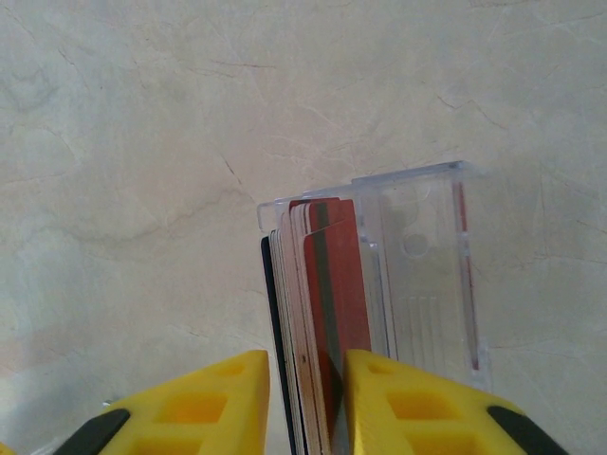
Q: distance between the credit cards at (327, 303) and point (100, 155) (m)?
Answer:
Roughly 0.26 m.
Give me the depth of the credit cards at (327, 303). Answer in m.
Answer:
It's 0.09 m away.
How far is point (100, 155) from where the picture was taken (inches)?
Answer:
The camera is 11 in from point (100, 155).
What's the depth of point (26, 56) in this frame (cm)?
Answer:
The depth is 32 cm.
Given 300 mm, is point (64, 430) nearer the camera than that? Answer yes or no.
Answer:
no
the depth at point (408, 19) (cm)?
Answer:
Roughly 16 cm.
